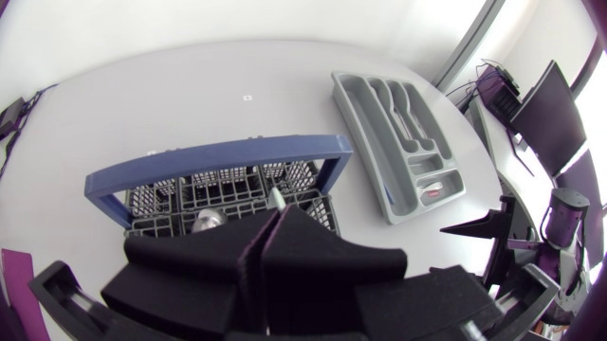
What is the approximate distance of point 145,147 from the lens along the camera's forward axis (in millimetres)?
338

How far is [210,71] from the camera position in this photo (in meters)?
0.478

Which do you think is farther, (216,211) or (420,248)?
(420,248)

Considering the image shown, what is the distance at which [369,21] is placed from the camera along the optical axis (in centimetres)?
65.1

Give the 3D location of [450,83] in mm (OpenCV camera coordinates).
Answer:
(644, -294, 687)

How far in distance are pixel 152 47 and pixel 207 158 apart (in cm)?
61.9

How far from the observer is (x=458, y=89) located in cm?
102.3

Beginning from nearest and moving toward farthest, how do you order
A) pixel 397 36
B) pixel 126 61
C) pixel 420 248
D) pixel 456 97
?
pixel 420 248 → pixel 126 61 → pixel 397 36 → pixel 456 97

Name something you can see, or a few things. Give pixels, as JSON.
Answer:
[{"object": "spoon bowl", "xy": [210, 223]}, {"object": "thin silver cutlery handle", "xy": [276, 197]}]

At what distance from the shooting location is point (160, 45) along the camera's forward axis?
496 millimetres

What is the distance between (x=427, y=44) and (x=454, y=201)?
0.798m

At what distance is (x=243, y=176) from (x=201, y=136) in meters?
0.202

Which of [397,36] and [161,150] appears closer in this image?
[161,150]

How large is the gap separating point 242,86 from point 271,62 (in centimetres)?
13.3

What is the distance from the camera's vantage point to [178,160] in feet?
0.379

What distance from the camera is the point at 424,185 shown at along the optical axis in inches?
16.33

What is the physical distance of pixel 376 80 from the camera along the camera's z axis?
50.8 cm

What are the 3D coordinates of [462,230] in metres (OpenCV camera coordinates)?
(0.202, 0.092, 0.189)
